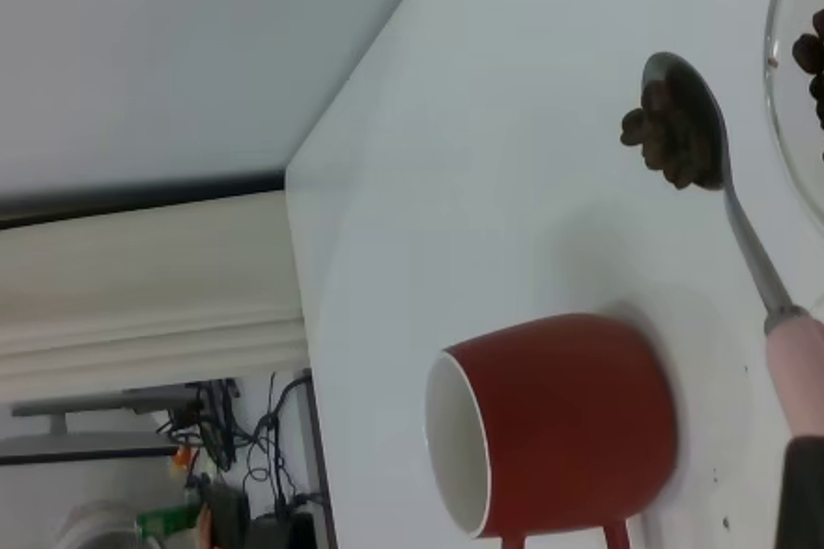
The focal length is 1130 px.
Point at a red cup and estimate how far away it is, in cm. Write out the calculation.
Pixel: (550, 413)
Edges: (442, 496), (674, 438)
Apparent span = sqrt((674 - 442)^2 + (496 - 438)^2) = 239 px
True span ≈ 10.3 cm
Distance = focal length * true span / apparent span = 1130 * 10.3 / 239 = 48.7 cm
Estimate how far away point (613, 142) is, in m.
0.50
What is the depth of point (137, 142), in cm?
93.6
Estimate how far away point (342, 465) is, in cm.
99.7
